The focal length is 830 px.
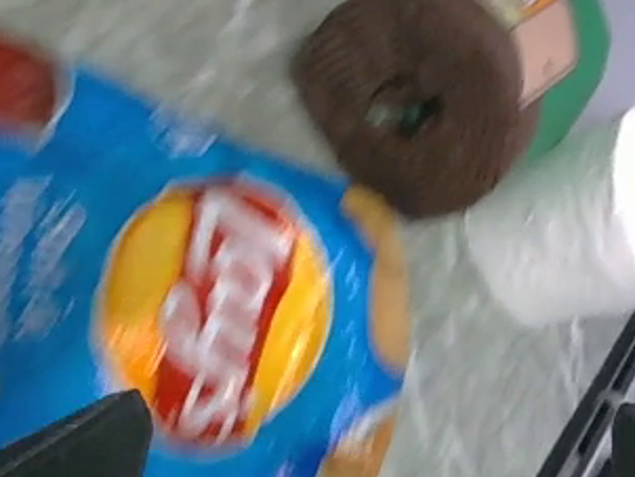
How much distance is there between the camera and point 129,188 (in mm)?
299

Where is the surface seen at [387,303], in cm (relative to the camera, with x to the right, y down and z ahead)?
(3.1, 2.9, 35.7)

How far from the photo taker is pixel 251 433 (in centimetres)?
32.5

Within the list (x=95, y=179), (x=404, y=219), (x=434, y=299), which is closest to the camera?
(x=95, y=179)

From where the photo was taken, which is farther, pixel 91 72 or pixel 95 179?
pixel 91 72

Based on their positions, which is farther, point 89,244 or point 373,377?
point 373,377

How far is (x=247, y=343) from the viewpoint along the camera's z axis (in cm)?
32.0

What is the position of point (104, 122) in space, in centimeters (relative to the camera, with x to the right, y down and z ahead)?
(-7.5, -4.0, 30.6)

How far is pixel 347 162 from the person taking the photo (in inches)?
16.39

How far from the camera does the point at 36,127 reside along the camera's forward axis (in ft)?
0.939

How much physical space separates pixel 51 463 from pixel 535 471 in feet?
1.377

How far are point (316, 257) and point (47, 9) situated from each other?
14.0cm

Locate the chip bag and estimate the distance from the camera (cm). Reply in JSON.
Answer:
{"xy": [53, 295], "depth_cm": 27.2}

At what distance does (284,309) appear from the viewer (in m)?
0.331

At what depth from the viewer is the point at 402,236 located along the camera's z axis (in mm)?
446

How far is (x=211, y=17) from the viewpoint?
0.390 m

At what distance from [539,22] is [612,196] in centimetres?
10.0

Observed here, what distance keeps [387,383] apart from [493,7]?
0.164 meters
